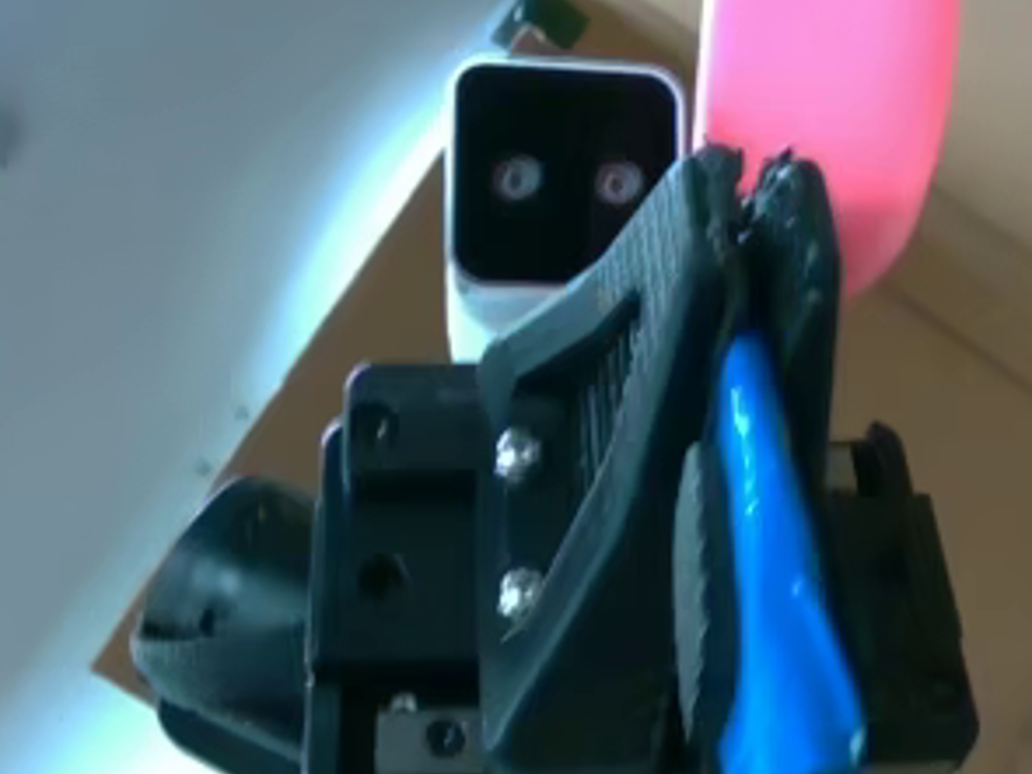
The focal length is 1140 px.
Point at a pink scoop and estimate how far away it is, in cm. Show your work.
Location: (830, 1)
Edge pixels: (701, 45), (952, 66)
Span in the image = √((952 − 701)² + (66 − 45)²) = 252 px
Actual span ≈ 3.4 cm
Depth = focal length × actual span ÷ span in the image = 1140 × 3.4 ÷ 252 = 15.4 cm
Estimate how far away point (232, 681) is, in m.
0.240
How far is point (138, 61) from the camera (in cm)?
241.9
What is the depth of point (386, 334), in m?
1.055
